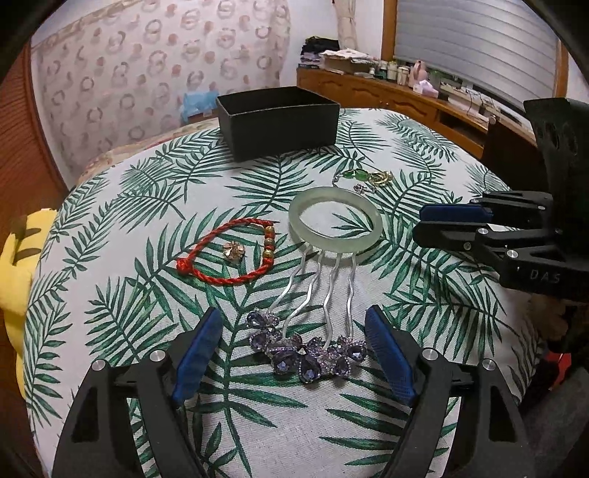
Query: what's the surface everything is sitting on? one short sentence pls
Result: It's a bed or table-like surface covered with a white cloth printed with green palm leaves.
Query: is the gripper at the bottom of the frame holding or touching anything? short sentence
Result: No, its two fingers are open and it isn't gripping anything.
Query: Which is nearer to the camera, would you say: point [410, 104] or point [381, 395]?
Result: point [381, 395]
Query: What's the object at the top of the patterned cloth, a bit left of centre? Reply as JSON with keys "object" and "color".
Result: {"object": "open box", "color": "black"}
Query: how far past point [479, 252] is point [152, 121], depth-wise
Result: ~1353 mm
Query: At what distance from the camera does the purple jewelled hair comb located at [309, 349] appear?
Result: ~100 mm
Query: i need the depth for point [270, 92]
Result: ~281 mm
